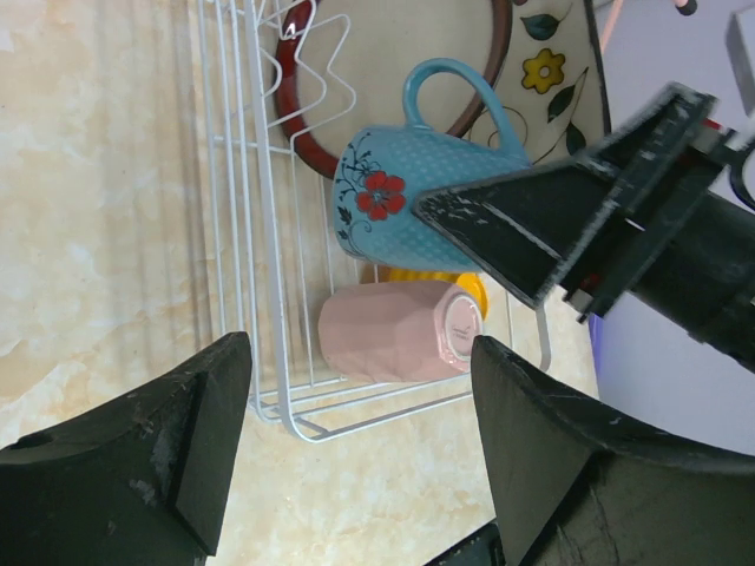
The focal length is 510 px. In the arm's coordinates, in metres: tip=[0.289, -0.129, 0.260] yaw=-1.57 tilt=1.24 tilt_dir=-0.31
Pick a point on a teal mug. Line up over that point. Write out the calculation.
Teal mug: pixel (406, 159)
Going straight down, the gripper lands at: (103, 384)
Gap right in the picture ≈ 0.079 m
Gap up in the picture ≈ 0.111 m
Picture right, in the arm's axes = (cos(yaw), sin(yaw)) = (cos(-1.57), sin(-1.57)) = (0.001, -1.000)
Picture up, in the arm's axes = (-sin(yaw), cos(yaw)) = (1.000, 0.001)
Move = gap right * picture right + gap up * picture up = 0.079 * (0.001, -1.000) + 0.111 * (1.000, 0.001) = (0.111, -0.079) m
New position = tip + move = (0.289, -0.129) + (0.111, -0.079) = (0.400, -0.208) m
Distance to move = sqrt(0.111^2 + (-0.079)^2) = 0.136 m
Lined up before the move (within 0.02 m)? 0.136 >= 0.02, so no
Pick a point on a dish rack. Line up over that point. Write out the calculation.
Dish rack: pixel (316, 397)
Going straight down, the gripper lands at: (103, 384)
Gap right in the picture ≈ 0.171 m
Gap up in the picture ≈ -0.003 m
Picture right, in the arm's axes = (cos(yaw), sin(yaw)) = (cos(-1.57), sin(-1.57)) = (0.001, -1.000)
Picture up, in the arm's axes = (-sin(yaw), cos(yaw)) = (1.000, 0.001)
Move = gap right * picture right + gap up * picture up = 0.171 * (0.001, -1.000) + (-0.003) * (1.000, 0.001) = (-0.003, -0.171) m
New position = tip + move = (0.289, -0.129) + (-0.003, -0.171) = (0.286, -0.300) m
Distance to move = sqrt((-0.003)^2 + (-0.171)^2) = 0.171 m
Lined up before the move (within 0.02 m)? 0.171 >= 0.02, so no
